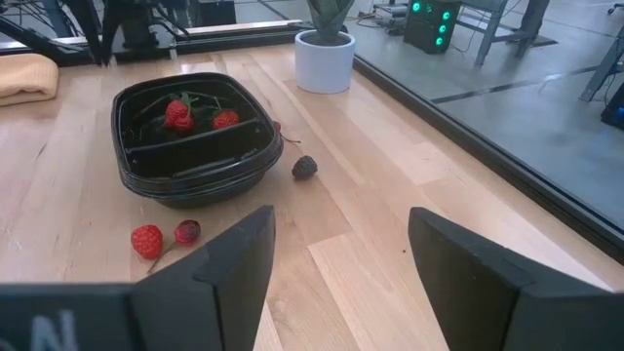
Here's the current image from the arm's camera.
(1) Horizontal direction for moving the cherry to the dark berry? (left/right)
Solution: right
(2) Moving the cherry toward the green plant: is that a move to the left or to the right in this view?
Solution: right
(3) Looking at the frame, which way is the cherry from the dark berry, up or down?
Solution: down
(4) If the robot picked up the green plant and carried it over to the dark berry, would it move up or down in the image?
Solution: down
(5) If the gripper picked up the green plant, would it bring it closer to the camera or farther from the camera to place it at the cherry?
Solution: closer
